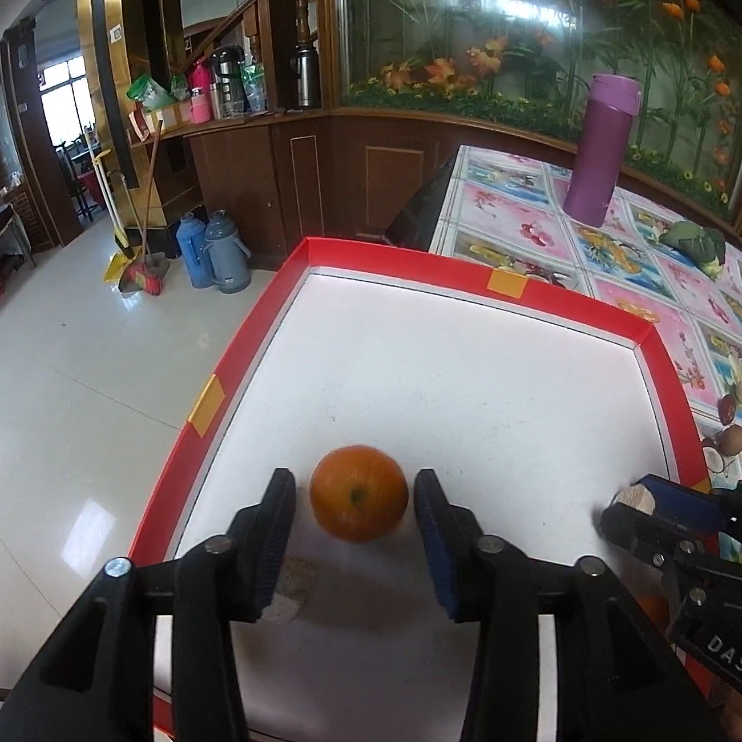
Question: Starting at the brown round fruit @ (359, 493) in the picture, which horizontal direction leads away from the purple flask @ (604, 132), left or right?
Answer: left

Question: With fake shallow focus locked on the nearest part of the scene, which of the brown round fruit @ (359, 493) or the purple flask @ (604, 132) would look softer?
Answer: the purple flask

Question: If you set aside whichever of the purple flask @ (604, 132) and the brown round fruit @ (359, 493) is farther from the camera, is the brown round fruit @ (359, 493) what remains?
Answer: yes

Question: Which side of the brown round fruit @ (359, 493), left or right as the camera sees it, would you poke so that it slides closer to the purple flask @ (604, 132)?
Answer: left

